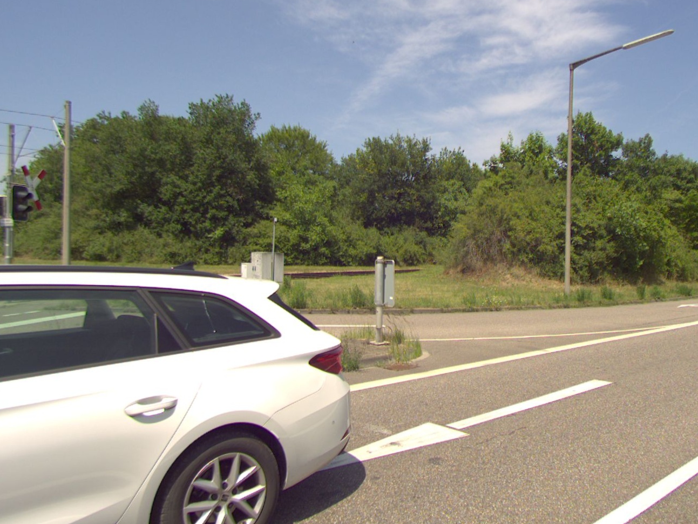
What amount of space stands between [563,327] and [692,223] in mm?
28764

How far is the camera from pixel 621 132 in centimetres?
3114

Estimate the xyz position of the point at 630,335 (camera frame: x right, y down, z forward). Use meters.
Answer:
(5.95, 1.48, 10.96)

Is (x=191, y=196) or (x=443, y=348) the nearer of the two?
(x=443, y=348)

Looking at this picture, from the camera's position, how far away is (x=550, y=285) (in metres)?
24.4

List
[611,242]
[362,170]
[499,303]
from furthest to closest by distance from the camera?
[362,170]
[611,242]
[499,303]

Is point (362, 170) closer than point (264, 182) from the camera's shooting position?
No

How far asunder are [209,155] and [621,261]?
30.0 metres

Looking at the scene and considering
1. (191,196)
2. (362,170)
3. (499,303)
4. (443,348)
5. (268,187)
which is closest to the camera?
(443,348)

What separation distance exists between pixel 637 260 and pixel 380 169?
105 feet

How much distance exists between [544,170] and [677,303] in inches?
626

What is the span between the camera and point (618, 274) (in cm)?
2680

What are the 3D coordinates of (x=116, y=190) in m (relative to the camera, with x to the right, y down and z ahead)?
(-18.16, -5.41, 43.25)

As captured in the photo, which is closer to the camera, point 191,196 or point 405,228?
point 191,196

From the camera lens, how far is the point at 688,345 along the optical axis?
937cm

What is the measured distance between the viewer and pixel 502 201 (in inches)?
1085

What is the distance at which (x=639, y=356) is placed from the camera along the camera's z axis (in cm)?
837

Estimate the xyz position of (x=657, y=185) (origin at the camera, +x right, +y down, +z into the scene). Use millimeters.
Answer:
(18153, -4341, 30336)

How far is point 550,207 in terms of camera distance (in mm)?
26109

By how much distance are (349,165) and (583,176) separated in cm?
4030

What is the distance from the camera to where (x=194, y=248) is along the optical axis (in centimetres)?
4092

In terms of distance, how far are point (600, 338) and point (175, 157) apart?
132 ft

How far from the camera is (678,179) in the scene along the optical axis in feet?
120
